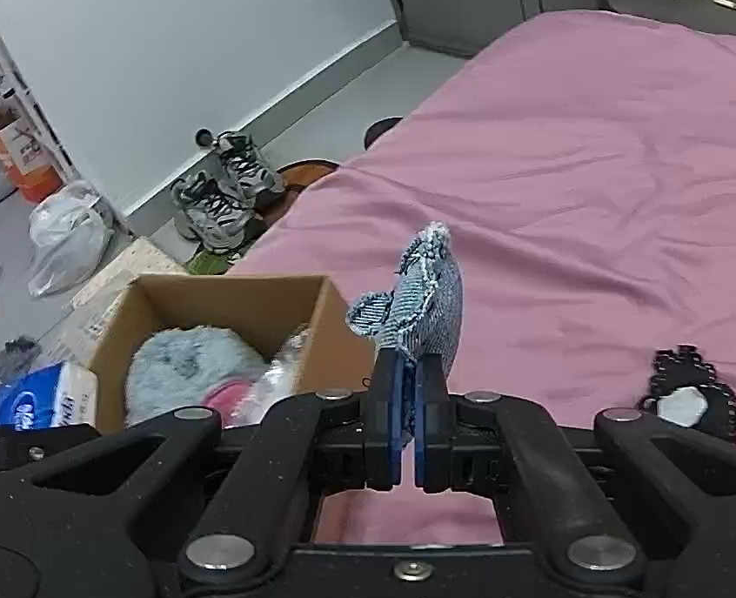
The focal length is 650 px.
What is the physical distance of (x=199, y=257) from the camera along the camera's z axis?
52.89 inches

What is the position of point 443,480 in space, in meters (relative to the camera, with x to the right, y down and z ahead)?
(0.011, 0.029, 0.099)

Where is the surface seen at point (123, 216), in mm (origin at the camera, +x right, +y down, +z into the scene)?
(-572, -179, 1433)

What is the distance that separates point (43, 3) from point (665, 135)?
1238 millimetres

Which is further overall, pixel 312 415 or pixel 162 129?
pixel 162 129

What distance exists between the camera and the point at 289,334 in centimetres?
40.5

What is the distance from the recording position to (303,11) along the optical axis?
150.9 centimetres

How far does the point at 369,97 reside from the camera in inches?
63.06

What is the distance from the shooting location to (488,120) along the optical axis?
0.561 m

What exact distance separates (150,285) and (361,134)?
1.141 meters

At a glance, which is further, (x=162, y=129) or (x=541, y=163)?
(x=162, y=129)

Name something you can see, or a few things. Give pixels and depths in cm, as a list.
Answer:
- denim toy (426,302): 13.8 cm

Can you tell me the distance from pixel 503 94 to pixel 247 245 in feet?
2.641

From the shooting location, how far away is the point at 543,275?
1.409ft

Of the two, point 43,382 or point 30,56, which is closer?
point 43,382

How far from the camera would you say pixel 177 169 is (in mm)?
1481

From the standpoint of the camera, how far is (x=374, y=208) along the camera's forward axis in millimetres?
521

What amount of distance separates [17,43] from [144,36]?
29.7cm
